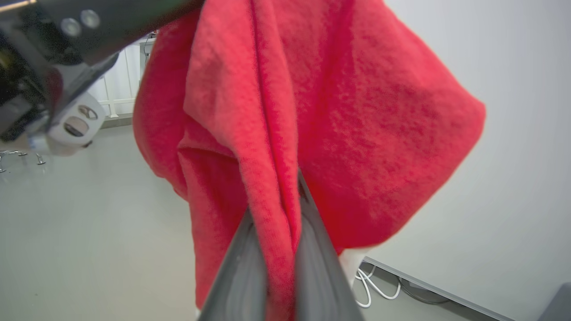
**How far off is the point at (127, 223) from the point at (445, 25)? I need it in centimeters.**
121.6 cm

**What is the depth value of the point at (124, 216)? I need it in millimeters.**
936 mm

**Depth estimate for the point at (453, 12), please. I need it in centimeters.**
42.5 cm

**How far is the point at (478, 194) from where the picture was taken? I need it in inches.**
19.1 in

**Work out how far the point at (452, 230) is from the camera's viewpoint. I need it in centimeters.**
53.6 cm

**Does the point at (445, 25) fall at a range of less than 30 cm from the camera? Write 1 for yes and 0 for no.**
0

